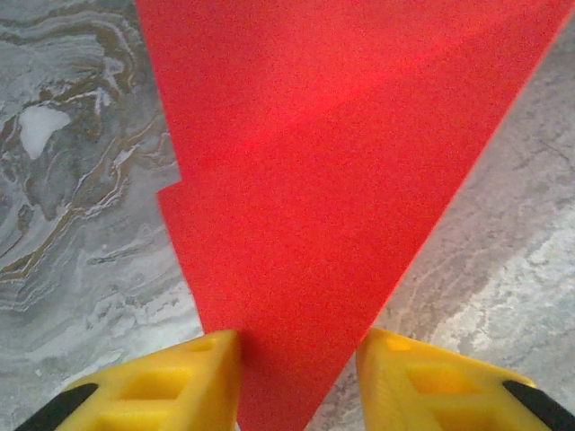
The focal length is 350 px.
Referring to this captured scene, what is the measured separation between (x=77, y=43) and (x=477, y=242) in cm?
15.2

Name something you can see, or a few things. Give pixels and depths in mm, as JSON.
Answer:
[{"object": "red sheet", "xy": [332, 162], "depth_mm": 98}]

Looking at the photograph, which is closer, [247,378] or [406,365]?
[406,365]

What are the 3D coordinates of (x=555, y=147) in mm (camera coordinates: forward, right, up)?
(98, 74, 19)

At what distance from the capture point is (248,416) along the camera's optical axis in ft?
0.339

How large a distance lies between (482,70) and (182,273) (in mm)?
106

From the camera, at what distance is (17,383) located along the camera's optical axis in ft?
0.422

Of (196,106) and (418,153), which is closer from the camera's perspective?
(418,153)

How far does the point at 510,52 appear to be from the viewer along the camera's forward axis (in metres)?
0.088

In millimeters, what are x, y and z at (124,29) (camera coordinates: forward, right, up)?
(124, -60, 66)

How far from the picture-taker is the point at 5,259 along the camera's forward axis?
13.1cm

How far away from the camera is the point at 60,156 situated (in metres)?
0.128

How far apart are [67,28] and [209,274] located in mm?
106

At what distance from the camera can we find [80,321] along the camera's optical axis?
12.4cm

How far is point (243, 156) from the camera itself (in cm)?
10.8

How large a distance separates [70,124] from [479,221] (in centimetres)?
14.2

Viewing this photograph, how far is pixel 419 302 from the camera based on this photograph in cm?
10.4

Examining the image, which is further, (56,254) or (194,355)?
(56,254)
